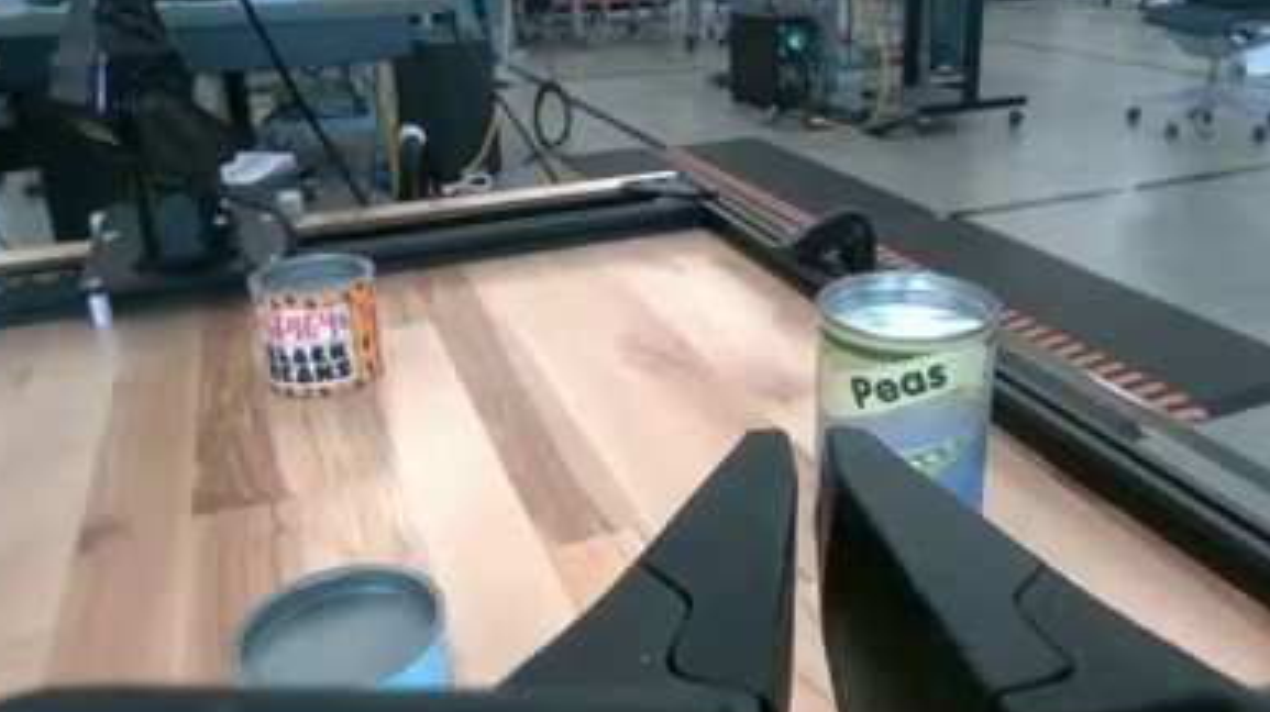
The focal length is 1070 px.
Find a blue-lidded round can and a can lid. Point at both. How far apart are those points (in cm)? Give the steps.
Blue-lidded round can: at (344, 634), depth: about 35.1 cm
Can lid: at (915, 308), depth: about 39.6 cm
Difference in the image plane: about 22.4 cm
Depth difference = 39.6 - 35.1 = 4.5 cm
Total distance = sqrt(difference in the image plane^2 + depth difference^2) = sqrt(22.4^2 + 4.5^2) = 22.8 cm
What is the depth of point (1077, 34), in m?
5.523
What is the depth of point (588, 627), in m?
0.065
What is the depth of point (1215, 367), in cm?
248.6
